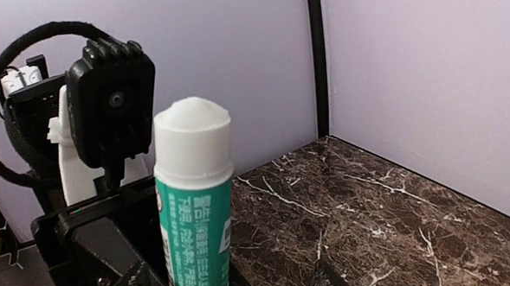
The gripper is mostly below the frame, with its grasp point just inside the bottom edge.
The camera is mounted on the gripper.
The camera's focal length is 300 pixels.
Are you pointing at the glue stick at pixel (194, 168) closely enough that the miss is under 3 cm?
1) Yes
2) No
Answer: 2
